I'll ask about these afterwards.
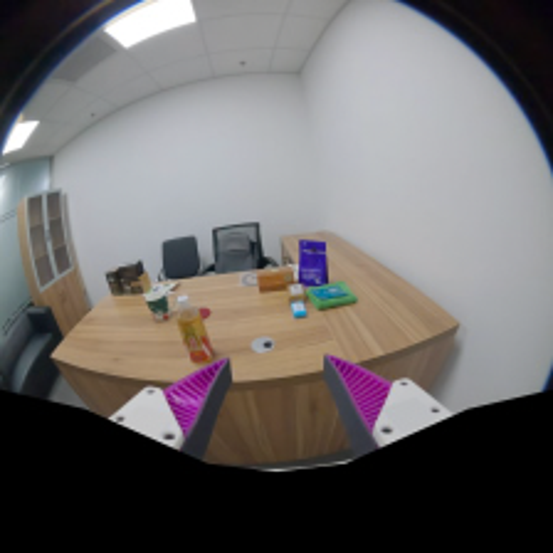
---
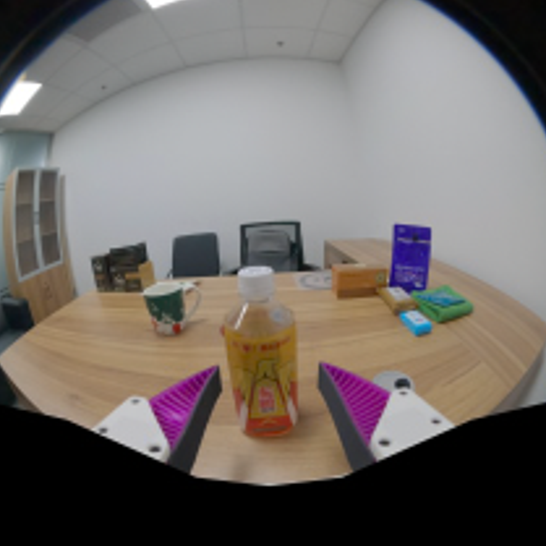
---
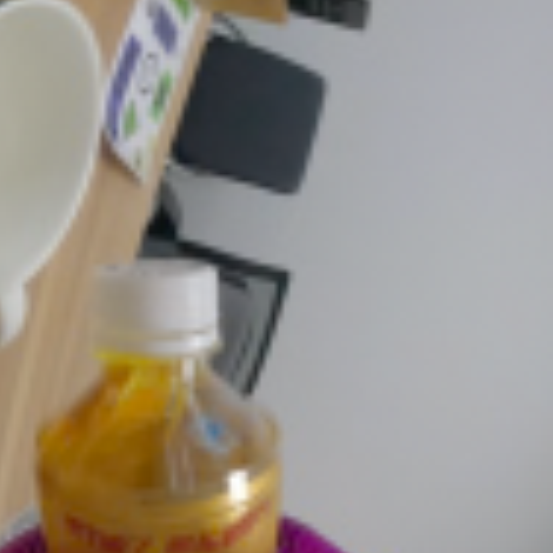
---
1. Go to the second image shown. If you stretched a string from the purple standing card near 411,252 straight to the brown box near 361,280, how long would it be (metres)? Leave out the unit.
0.174
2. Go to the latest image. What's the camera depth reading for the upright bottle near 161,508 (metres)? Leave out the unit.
0.083
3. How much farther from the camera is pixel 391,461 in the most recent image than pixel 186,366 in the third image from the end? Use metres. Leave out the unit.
1.104
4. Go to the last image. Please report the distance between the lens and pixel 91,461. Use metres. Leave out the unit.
0.088
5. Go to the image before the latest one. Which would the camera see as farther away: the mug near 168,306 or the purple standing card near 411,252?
purple standing card
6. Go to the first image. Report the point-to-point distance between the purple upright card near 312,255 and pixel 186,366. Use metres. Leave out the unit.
0.618
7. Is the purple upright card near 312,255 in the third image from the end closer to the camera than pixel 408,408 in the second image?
no
